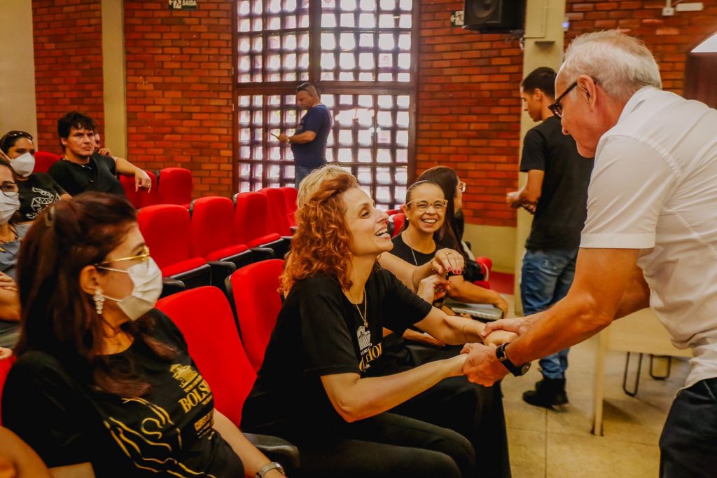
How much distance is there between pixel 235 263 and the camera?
3.65m

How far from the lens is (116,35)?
829cm

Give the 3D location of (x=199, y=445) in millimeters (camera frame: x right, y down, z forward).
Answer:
(-382, 494, 1524)

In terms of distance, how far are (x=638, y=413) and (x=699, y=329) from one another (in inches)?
87.7

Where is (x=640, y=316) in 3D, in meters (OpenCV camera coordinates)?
(1.38, 0.38, 3.12)

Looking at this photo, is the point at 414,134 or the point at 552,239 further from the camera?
the point at 414,134

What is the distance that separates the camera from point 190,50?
8.11 metres

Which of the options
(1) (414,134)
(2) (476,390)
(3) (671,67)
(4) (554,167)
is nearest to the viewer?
(2) (476,390)

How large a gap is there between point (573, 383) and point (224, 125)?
19.0 feet

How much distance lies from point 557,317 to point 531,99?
7.18 feet

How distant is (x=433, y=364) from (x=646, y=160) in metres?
0.82

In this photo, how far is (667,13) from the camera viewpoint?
6176 mm

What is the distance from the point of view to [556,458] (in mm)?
2930

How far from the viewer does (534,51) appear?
16.6 ft

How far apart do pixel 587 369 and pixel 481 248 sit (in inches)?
126

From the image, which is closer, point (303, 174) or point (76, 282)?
point (76, 282)

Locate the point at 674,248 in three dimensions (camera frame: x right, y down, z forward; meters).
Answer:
(0.71, 0.02, 1.42)

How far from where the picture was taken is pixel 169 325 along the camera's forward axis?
5.46 ft

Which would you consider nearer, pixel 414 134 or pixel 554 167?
pixel 554 167

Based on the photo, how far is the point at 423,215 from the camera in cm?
300

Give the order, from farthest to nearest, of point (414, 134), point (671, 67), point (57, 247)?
point (414, 134) → point (671, 67) → point (57, 247)

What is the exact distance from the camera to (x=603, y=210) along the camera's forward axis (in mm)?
1417

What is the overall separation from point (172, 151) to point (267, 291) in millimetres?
6515
